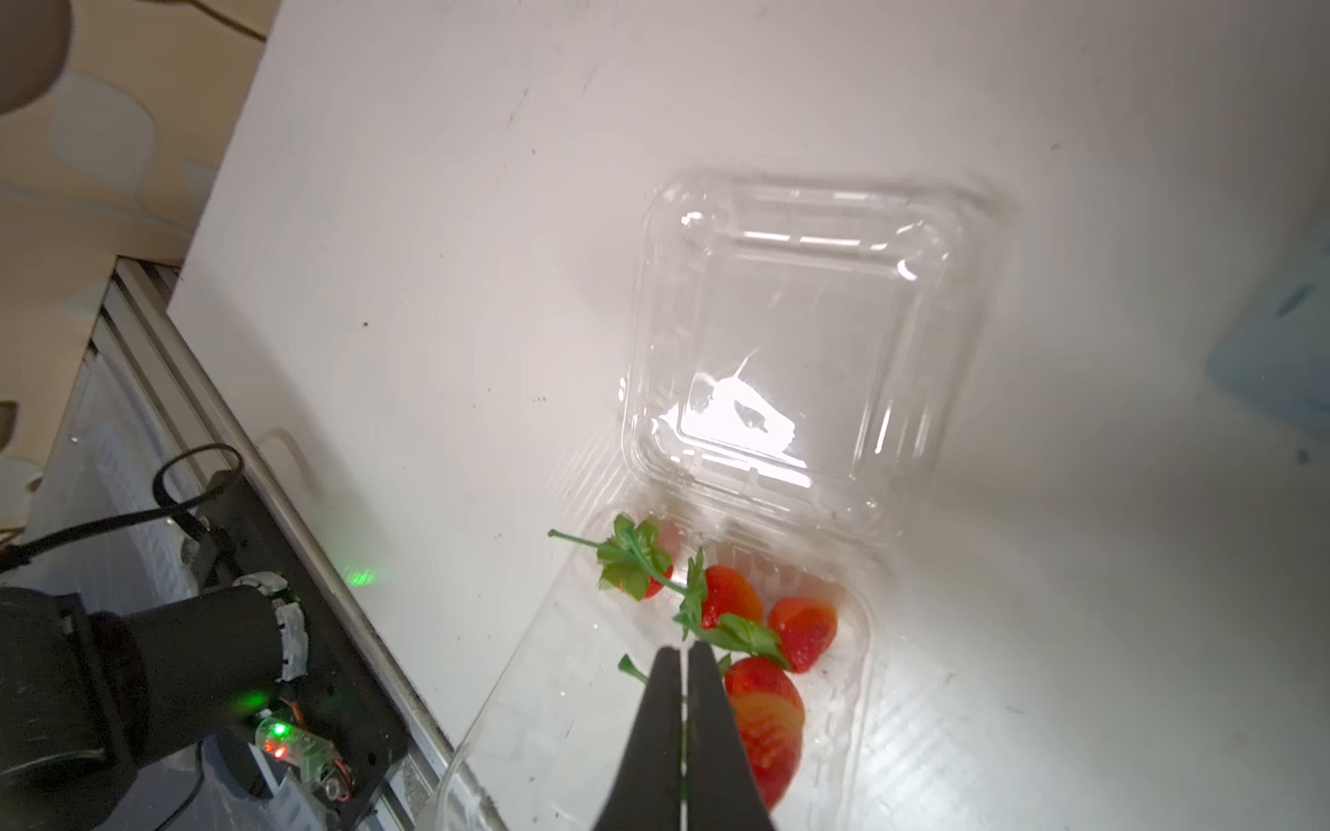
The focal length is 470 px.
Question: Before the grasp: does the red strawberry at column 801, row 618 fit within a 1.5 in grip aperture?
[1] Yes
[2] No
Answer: 1

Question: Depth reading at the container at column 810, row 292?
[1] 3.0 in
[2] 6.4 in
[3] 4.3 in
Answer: 2

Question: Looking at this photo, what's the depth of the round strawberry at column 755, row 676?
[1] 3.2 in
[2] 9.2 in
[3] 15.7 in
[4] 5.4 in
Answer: 4

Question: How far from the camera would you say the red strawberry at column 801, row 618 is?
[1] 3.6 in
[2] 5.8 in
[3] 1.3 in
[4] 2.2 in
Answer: 2

